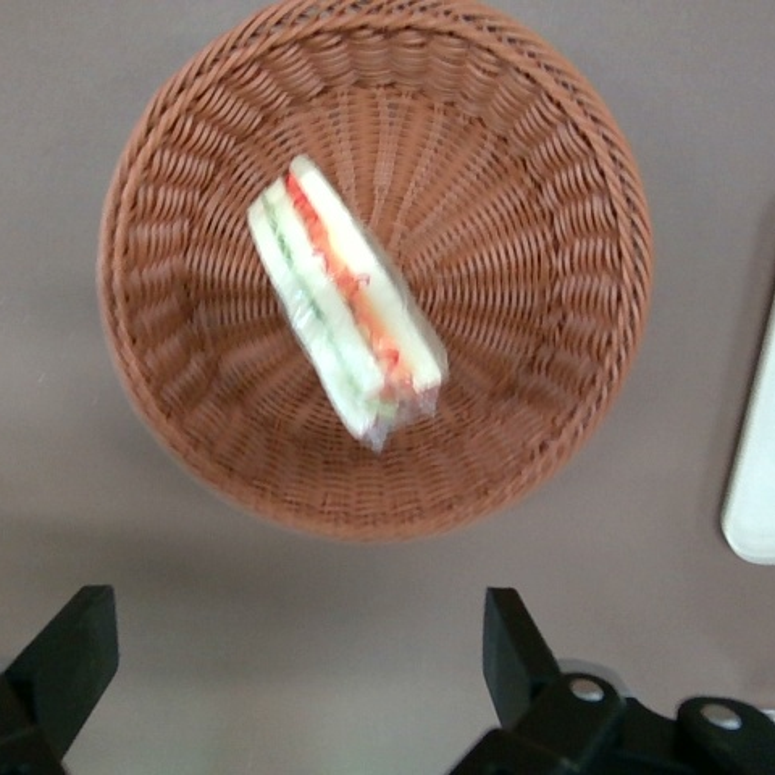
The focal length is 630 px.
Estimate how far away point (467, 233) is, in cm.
36.0
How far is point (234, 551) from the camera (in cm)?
45.2
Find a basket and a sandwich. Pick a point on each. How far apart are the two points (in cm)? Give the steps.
Basket: pixel (210, 212), depth ≈ 35.6 cm
Sandwich: pixel (346, 297), depth ≈ 28.8 cm
Offset across the image ≈ 9.8 cm
Depth offset = 35.6 - 28.8 = 6.8 cm
Distance = sqrt(offset across the image^2 + depth offset^2) = sqrt(9.8^2 + 6.8^2) = 11.9 cm
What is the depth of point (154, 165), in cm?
31.3
